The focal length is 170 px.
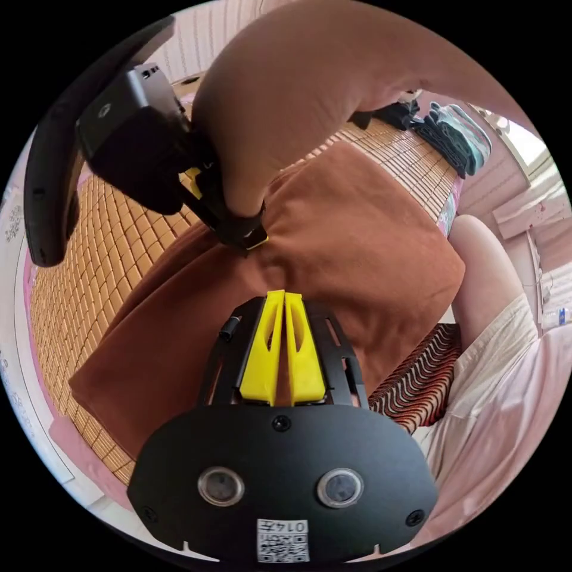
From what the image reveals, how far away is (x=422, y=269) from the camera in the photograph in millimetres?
191

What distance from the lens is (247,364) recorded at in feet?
0.23

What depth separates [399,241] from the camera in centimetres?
20.2

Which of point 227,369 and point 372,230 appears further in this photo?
point 372,230

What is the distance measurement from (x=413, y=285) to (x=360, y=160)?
213mm

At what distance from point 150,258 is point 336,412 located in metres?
0.30

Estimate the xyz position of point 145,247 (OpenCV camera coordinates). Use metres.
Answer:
(-0.233, -0.073, 0.211)

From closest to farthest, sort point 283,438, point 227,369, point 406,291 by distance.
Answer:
point 283,438
point 227,369
point 406,291

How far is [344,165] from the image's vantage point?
210mm

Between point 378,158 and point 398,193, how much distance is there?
0.564 ft

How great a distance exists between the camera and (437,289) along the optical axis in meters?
0.18

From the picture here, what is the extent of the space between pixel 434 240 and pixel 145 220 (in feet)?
1.63

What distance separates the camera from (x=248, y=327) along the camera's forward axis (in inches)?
3.52

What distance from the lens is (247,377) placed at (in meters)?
0.07

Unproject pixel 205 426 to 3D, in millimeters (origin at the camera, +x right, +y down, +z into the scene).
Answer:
(-28, 46, 42)

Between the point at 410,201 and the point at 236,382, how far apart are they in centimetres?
33.5

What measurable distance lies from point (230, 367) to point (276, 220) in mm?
186

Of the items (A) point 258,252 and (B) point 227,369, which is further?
(A) point 258,252

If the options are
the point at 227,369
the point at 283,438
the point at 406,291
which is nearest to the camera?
the point at 283,438

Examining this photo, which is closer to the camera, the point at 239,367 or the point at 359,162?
the point at 239,367

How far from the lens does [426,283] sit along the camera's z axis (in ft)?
0.61

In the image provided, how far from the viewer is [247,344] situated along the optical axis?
3.15 inches

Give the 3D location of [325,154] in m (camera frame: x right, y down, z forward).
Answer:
(0.059, -0.218, 0.208)
